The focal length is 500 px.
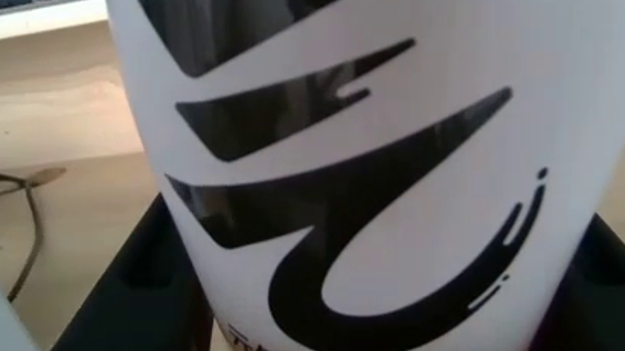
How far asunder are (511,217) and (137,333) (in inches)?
2.16

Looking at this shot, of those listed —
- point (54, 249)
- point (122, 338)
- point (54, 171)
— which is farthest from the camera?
point (54, 171)

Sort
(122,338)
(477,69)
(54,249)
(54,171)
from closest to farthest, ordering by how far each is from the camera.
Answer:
(477,69) → (122,338) → (54,249) → (54,171)

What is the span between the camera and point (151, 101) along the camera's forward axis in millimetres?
62

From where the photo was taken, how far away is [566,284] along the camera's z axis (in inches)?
3.19

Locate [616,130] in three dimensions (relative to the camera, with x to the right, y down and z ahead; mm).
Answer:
(38, -6, 60)

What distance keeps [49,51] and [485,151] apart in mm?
567

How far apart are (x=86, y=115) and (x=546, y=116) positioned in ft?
1.893

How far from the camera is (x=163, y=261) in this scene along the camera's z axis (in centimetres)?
9.0

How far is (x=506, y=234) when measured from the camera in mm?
63

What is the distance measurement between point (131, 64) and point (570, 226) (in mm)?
62

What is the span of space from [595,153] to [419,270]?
0.026 meters

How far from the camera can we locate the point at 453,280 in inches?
2.59

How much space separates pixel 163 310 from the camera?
7.8 cm

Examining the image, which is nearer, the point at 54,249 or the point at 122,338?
the point at 122,338

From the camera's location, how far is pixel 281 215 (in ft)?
0.204

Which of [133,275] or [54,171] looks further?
[54,171]

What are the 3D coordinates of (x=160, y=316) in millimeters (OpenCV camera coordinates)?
(-23, 22, 77)

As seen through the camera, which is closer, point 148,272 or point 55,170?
point 148,272

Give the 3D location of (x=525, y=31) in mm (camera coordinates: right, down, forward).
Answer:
(22, -15, 49)

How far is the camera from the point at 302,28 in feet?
0.163

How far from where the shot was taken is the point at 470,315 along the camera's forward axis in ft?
0.230
